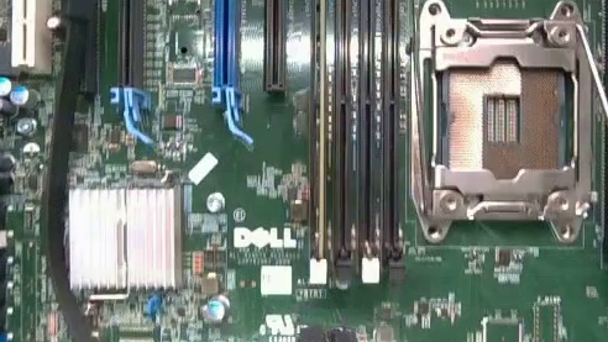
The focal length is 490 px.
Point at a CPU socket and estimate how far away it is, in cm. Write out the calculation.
Location: (503, 85)
Opposite edges: (500, 219), (502, 19)
Size in the image = √((502 − 500)² + (219 − 19)²) = 200 px
Actual size ≈ 8.4 cm
Distance from the camera = focal length × actual size ÷ size in the image = 490 × 8.4 ÷ 200 = 20.6 cm
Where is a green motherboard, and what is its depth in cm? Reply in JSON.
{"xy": [519, 308], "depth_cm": 20.6}
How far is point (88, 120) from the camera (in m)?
0.209
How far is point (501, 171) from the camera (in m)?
0.203
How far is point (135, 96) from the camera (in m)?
0.197
